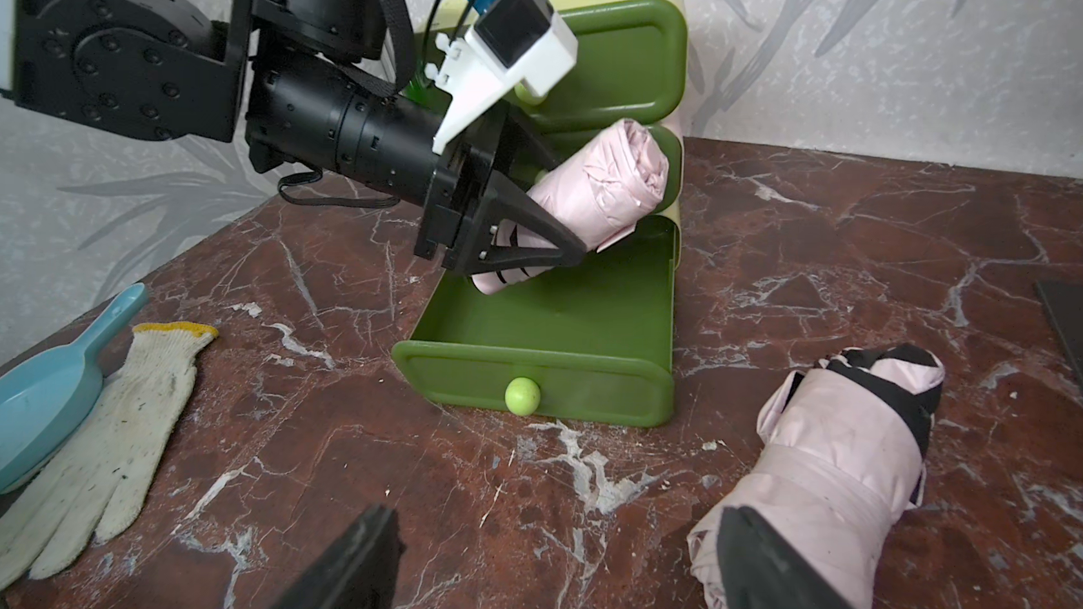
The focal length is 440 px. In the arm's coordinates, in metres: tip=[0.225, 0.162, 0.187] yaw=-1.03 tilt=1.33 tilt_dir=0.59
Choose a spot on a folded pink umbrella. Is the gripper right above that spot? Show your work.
Folded pink umbrella: at (611, 173)
Where the gripper would land: below the picture
Gap right in the picture ~ 0.024 m
Gap up in the picture ~ 0.194 m
Picture right, in the arm's axes = (cos(yaw), sin(yaw)) = (cos(-1.03), sin(-1.03)) = (0.515, -0.857)
Picture up, in the arm's axes = (-sin(yaw), cos(yaw)) = (0.857, 0.515)
Move = gap right * picture right + gap up * picture up = 0.024 * (0.515, -0.857) + 0.194 * (0.857, 0.515) = (0.179, 0.079) m
Target = tip + move = (0.225, 0.162) + (0.179, 0.079) = (0.404, 0.241) m
Distance to move = sqrt(0.179**2 + 0.079**2) = 0.196 m
Lined up (within 0.02 m)? 0.196 >= 0.02, so no
